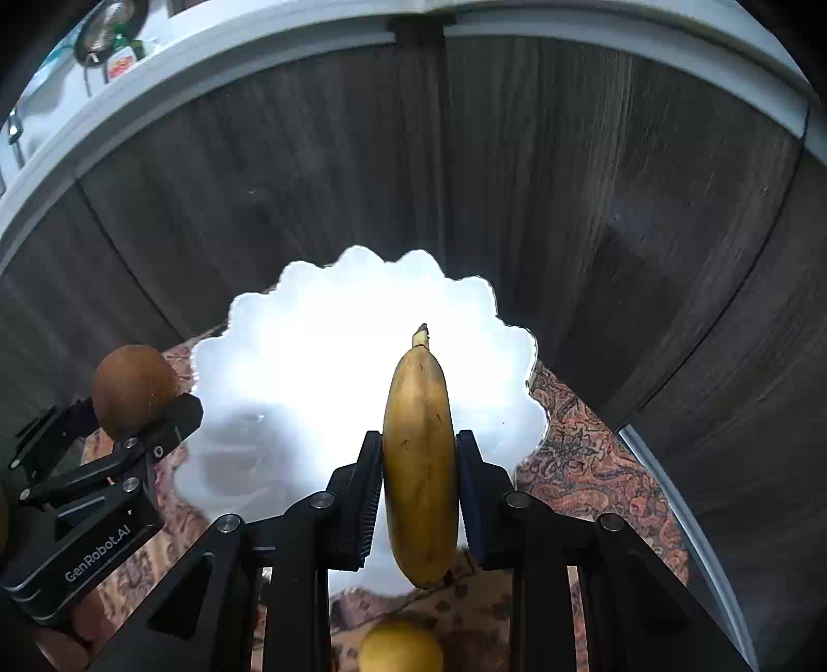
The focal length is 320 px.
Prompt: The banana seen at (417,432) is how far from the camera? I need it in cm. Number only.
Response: 10.4

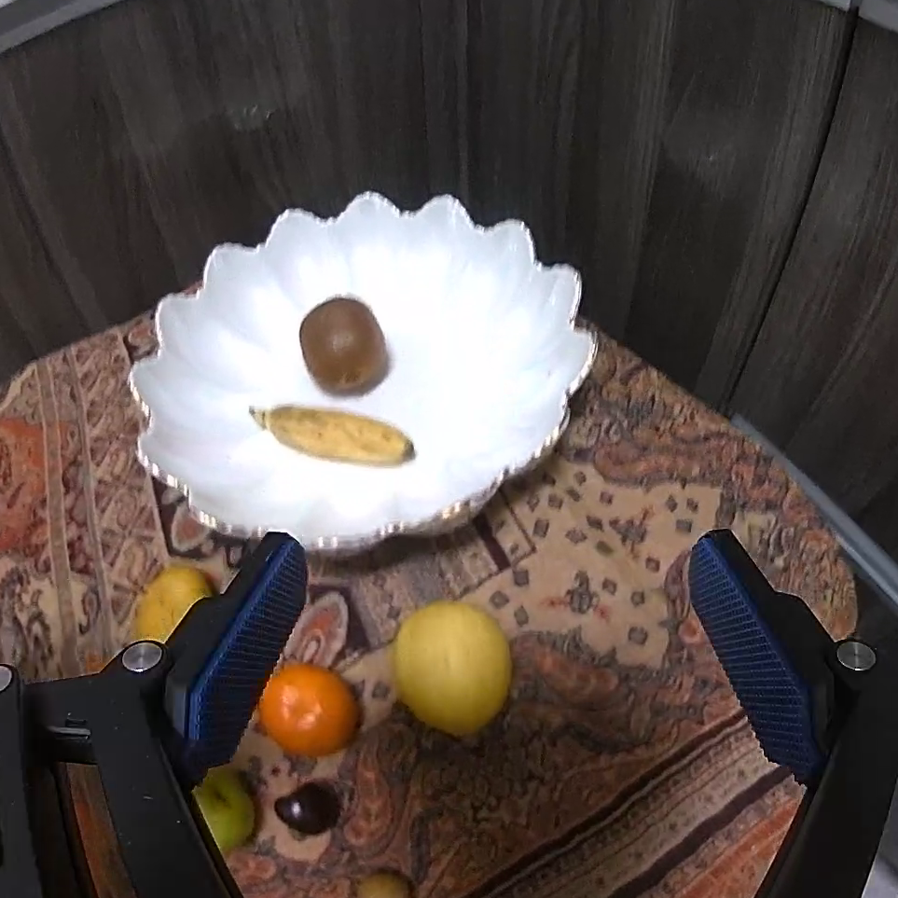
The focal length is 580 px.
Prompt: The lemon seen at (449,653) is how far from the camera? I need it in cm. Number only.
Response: 22.4

